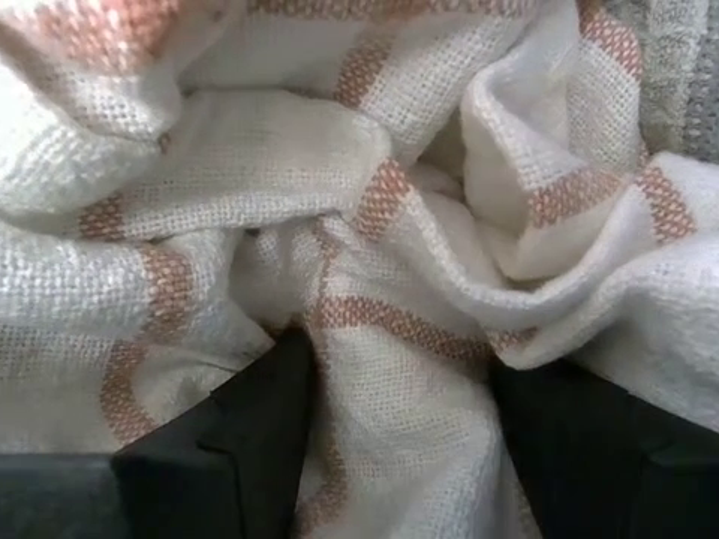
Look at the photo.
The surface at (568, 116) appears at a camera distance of 9.1 cm.
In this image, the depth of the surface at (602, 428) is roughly 6.6 cm.
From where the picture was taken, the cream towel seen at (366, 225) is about 8.3 cm away.
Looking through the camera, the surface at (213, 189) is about 8.4 cm away.
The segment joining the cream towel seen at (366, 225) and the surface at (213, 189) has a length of 2.7 cm.
